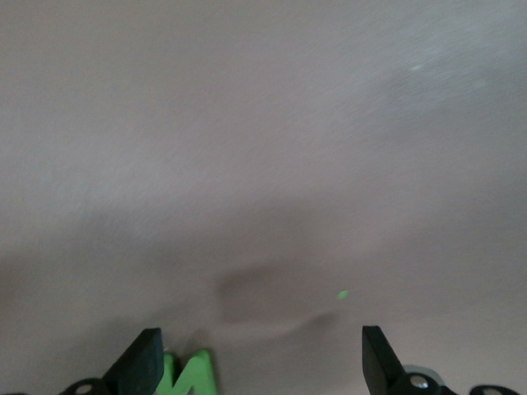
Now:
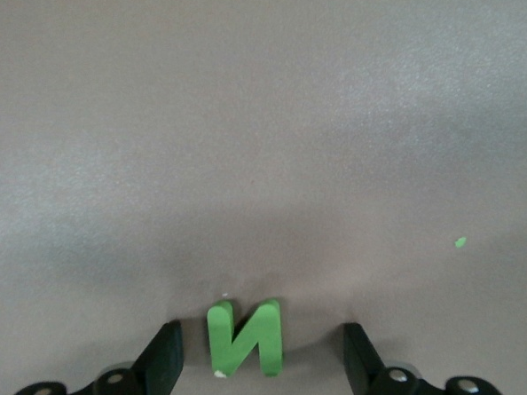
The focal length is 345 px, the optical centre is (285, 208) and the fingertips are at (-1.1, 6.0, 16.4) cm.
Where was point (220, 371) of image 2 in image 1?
out of view
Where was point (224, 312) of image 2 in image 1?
[163, 366]
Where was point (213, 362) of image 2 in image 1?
out of view
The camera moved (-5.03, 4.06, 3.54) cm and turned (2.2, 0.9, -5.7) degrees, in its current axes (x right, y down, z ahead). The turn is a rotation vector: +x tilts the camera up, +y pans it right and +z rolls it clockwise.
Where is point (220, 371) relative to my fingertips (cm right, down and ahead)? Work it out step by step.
Match in image 1: out of view, so can't triangulate
Depth ≈ 14.4 cm
Right of the camera = (x − centre x) × depth ÷ focal length = (220 − 285) × 14.4 ÷ 345 = -2.7 cm
Down from the camera = (y − centre y) × depth ÷ focal length = (371 − 208) × 14.4 ÷ 345 = 6.8 cm
Offset = (right, down, depth) − fingertips = (-2.7, 6.8, 14.4) − (-1.1, 6.0, 16.4) = (-1.6, 0.8, -2.0) cm
Would closing now pinch that exact spot? yes
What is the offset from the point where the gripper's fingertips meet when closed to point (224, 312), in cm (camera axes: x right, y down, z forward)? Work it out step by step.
Match in image 1: (163, 366)
Lens distortion: small
With the camera's turn undone = (163, 366) rotated by (-2.2, -0.9, 5.7) degrees = (138, 370)
Shift in x = 138 − 224 = -86 px
Pixels from centre = 138 − 285 = -147 px
Depth = (focal length × move right − pixels from centre × move ahead) ÷ shift = (345 × (-5.03) − (-147) × 3.54) ÷ (-86) = (-1735.35 − (-520.38)) ÷ (-86) = -1214.97 ÷ (-86) = 14.1 cm
Right of the camera = (x − centre x) × depth ÷ focal length = (224 − 285) × 14.1 ÷ 345 = -2.5 cm
Down from the camera = (y − centre y) × depth ÷ focal length = (312 − 208) × 14.1 ÷ 345 = 4.3 cm
Offset = (right, down, depth) − fingertips = (-2.5, 4.3, 14.1) − (-1.1, 6.0, 16.4) = (-1.4, -1.7, -2.3) cm
Would closing now pinch that exact spot? no
